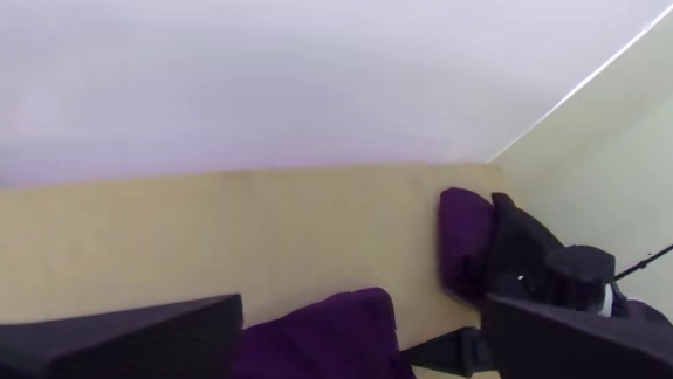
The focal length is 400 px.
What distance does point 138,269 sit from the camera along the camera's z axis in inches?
14.59

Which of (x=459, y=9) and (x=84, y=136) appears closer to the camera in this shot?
(x=84, y=136)

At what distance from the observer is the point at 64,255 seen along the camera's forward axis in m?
0.33

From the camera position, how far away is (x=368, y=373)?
15.52 inches

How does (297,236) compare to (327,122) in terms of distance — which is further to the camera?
(327,122)

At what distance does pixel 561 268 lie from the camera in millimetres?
340

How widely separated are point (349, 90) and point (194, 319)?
1.940 feet

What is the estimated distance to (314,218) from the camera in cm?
52.3

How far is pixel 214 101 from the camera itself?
1.758ft

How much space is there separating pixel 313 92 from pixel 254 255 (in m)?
0.28

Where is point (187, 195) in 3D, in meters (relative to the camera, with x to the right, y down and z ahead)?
(-0.173, 0.007, 0.447)

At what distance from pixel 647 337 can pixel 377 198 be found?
0.56 m

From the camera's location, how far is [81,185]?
0.38 m

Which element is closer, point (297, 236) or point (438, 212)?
point (297, 236)

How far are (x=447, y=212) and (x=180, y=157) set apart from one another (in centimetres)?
43.1

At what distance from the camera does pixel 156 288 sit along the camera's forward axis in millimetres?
371

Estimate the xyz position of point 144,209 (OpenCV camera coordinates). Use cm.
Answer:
(-21.1, 2.1, 40.8)

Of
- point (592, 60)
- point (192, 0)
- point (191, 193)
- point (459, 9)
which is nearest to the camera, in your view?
point (192, 0)

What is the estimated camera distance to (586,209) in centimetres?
179.6

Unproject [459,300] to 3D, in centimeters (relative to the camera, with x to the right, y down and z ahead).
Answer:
(18.4, 16.6, 57.3)

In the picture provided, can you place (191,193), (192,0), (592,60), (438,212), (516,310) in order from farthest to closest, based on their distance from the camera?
(592,60) > (438,212) > (191,193) > (192,0) > (516,310)

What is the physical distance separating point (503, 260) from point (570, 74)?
623 mm

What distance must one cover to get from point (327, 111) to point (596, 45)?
0.68 m
